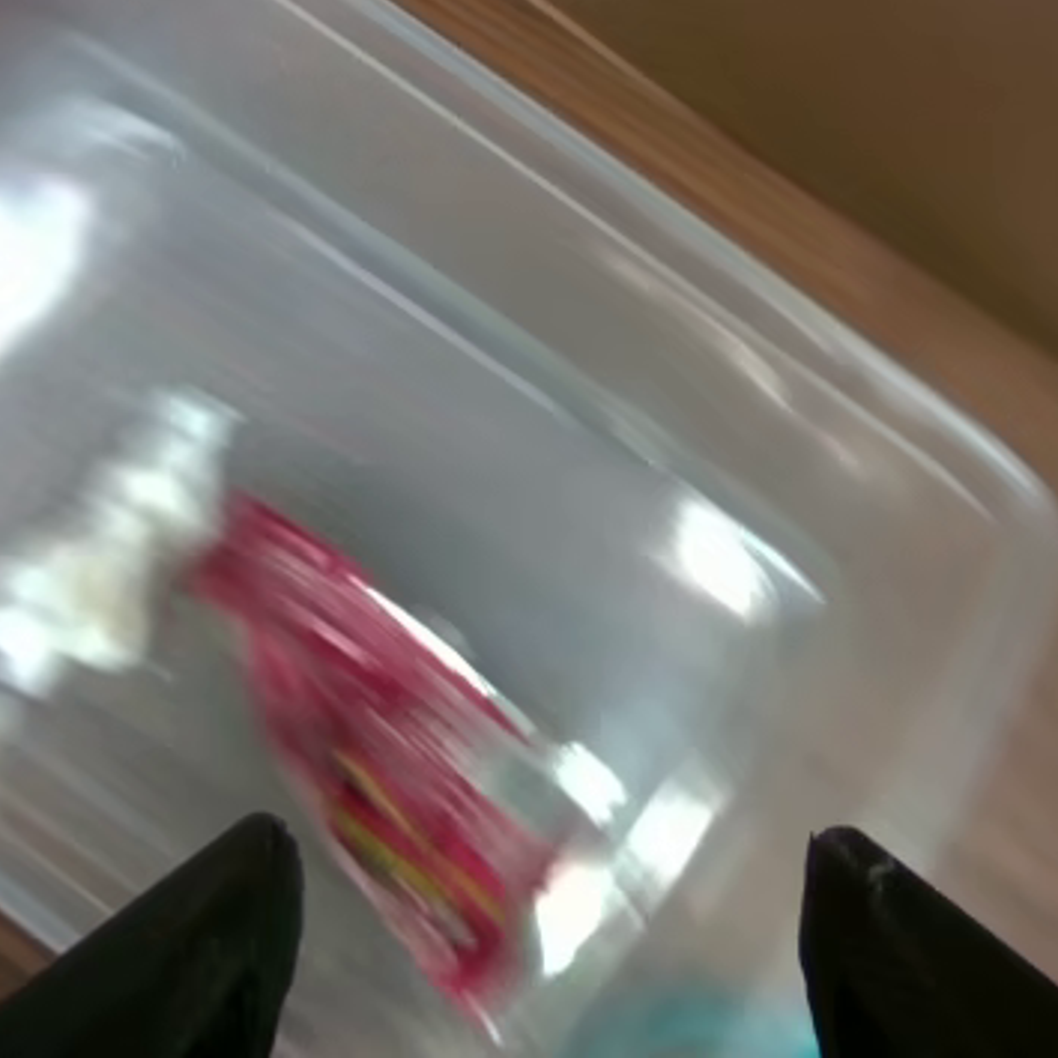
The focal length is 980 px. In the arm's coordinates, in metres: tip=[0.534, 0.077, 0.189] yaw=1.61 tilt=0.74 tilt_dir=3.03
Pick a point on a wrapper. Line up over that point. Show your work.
Wrapper: at (360, 745)
Going straight down, the gripper lands at: (460, 823)
Offset right in the picture ≈ -0.027 m
Offset up in the picture ≈ 0.020 m
Picture right, in the arm's axes = (cos(yaw), sin(yaw)) = (cos(1.61), sin(1.61)) = (-0.039, 0.999)
Picture up, in the arm's axes = (-sin(yaw), cos(yaw)) = (-0.999, -0.039)
Move = offset right * picture right + offset up * picture up = -0.027 * (-0.039, 0.999) + 0.020 * (-0.999, -0.039) = (-0.019, -0.028) m
Goal = tip + move = (0.534, 0.077) + (-0.019, -0.028) = (0.515, 0.049) m
Distance to move = sqrt((-0.019)^2 + (-0.028)^2) = 0.034 m
Lined up before moving (within 0.02 m)? 0.034 >= 0.02, so no
